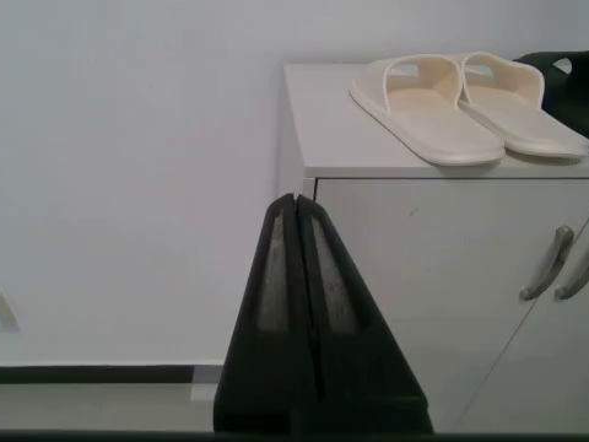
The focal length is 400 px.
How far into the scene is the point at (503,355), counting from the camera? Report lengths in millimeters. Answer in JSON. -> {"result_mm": 433}
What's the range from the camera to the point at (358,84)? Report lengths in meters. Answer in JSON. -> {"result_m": 0.363}
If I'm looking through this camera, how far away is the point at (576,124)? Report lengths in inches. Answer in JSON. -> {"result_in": 12.8}
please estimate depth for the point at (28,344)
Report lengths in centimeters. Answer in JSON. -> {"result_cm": 71.7}
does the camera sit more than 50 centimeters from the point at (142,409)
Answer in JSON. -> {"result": true}
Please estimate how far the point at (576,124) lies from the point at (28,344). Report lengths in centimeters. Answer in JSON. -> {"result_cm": 88.1}
